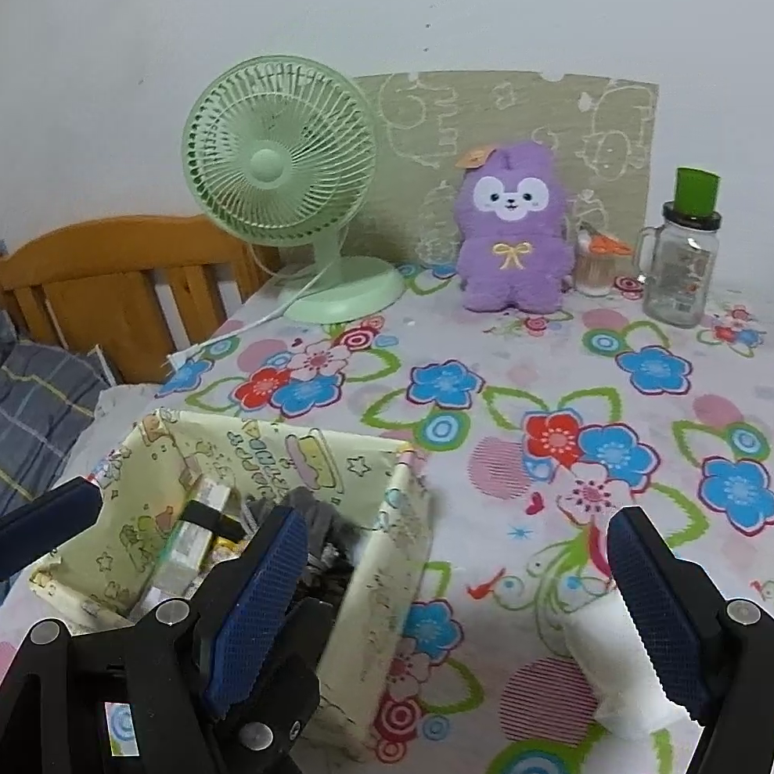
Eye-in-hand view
If this photo were mirrored horizontally, would the green desk fan appear to the right or left of the white soft block located at (x=617, y=682)?
Answer: right
To make the purple plush rabbit bump the green desk fan by a sideways shove, should the shove go leftward or rightward, as the camera sees it?
Answer: leftward
A rope from the camera is just long enough to reach the purple plush rabbit. Would it reach the white soft block located at (x=617, y=682) too?
Answer: yes
Using a depth slice that isolates whichever of the purple plush rabbit and the white soft block located at (x=617, y=682) is nearer, would the slice exclude the white soft block located at (x=617, y=682)?
Answer: no
Would someone who claims the purple plush rabbit lies left of the image centre be mistaken?
Answer: yes
Counting pixel rows from the top of the image, which of the green desk fan or the white soft block located at (x=617, y=682) has the lower row index?
Answer: the green desk fan
